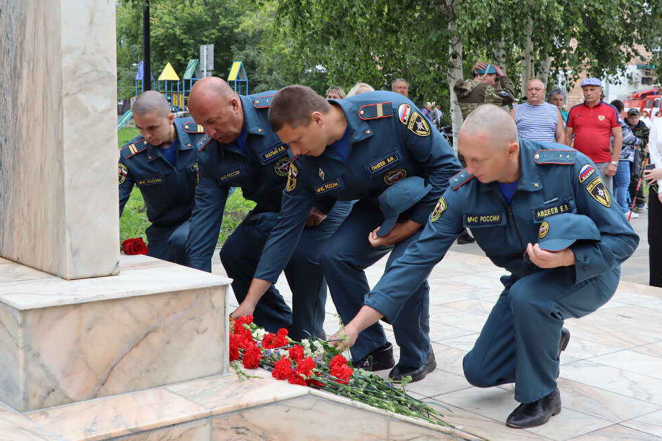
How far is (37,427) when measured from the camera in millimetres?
2518

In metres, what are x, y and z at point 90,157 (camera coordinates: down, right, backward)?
(-0.23, -0.86, -2.87)

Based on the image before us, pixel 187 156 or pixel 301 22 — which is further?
pixel 301 22

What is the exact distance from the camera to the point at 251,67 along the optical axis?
1781 inches

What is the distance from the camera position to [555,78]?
1637cm

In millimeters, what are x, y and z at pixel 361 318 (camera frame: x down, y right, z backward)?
(423, 132, -3435)

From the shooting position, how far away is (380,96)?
4.20 metres

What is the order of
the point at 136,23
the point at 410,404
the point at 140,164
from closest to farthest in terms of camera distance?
the point at 410,404
the point at 140,164
the point at 136,23

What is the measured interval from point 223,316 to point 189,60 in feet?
141

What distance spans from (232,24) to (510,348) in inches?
1666

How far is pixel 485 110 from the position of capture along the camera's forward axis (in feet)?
11.3

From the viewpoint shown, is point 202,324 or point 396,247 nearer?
point 202,324

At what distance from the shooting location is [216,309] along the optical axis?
3006 millimetres

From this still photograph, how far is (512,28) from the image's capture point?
11.4 meters

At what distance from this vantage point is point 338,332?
349 cm

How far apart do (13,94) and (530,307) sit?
234cm

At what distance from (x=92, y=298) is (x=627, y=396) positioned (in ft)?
9.02

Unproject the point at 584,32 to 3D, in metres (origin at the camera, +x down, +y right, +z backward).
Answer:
(-3.26, 4.39, -13.66)

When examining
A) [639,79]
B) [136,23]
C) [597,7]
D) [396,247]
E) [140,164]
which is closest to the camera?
[396,247]

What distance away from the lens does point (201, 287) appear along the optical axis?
2.93 metres

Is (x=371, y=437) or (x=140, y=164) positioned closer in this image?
(x=371, y=437)

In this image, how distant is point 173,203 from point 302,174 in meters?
1.49

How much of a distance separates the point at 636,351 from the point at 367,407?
251 centimetres
